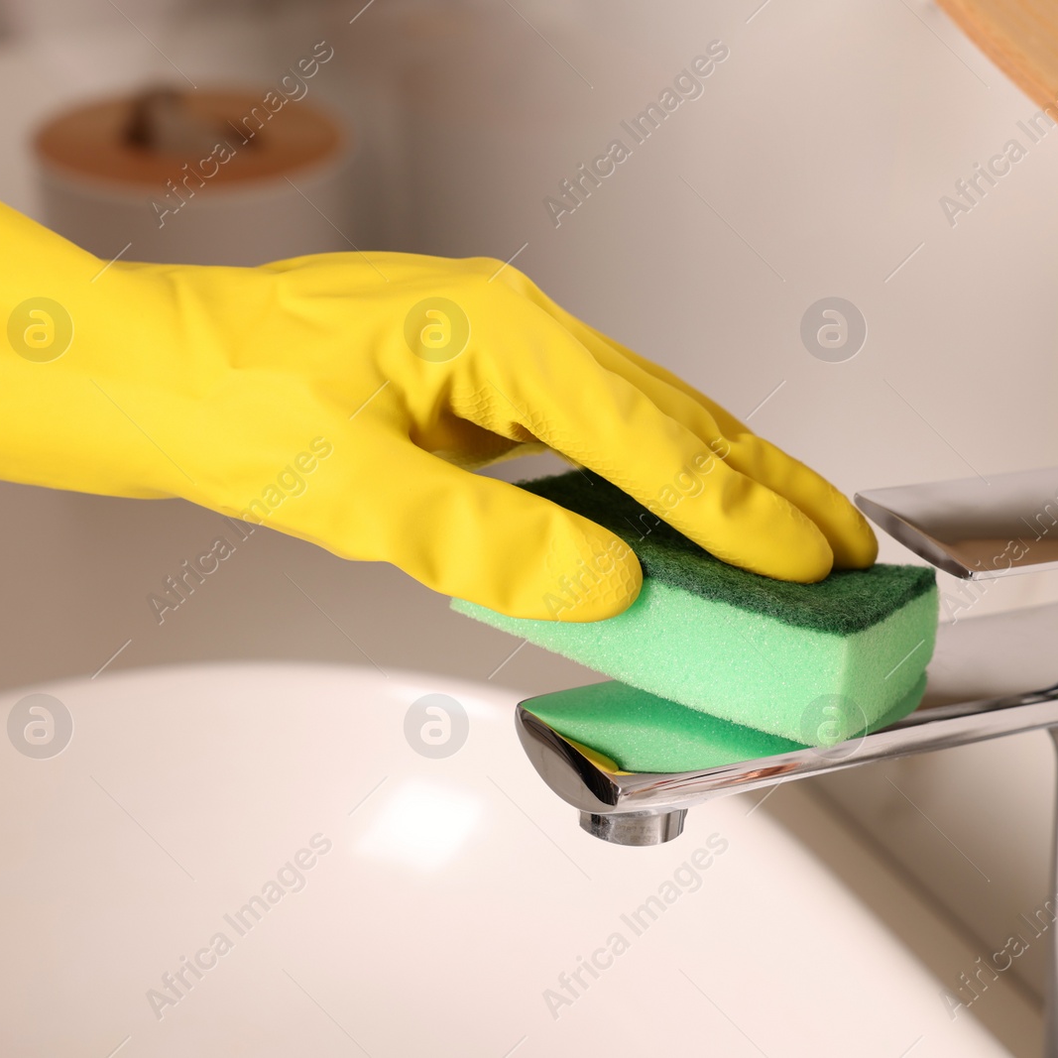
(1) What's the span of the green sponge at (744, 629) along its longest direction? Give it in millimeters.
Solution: Roughly 84 mm at its longest.
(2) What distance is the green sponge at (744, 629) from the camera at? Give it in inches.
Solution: The green sponge at (744, 629) sits about 13.9 in away.
